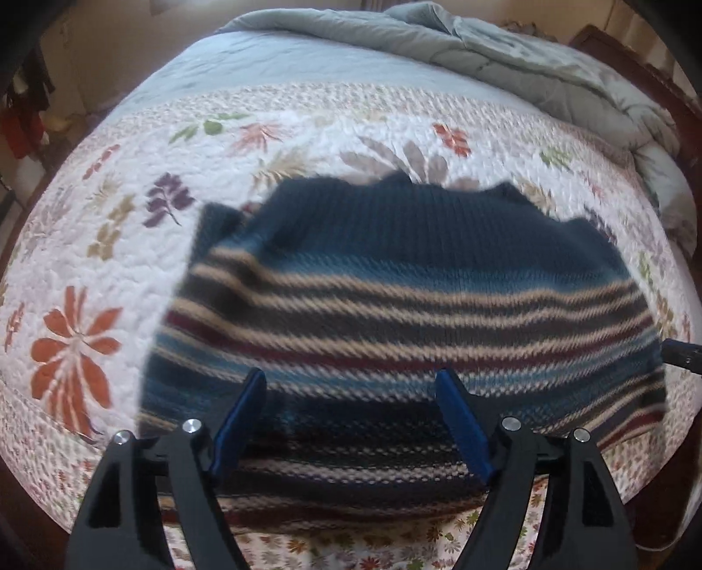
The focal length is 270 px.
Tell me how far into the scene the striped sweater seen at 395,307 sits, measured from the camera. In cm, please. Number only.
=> 16.4
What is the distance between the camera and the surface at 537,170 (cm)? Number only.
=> 31.3
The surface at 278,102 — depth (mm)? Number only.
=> 361
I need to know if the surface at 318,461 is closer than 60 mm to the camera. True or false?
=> false
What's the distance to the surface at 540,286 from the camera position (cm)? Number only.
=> 16.9
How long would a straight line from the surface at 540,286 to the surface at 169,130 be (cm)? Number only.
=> 53.4
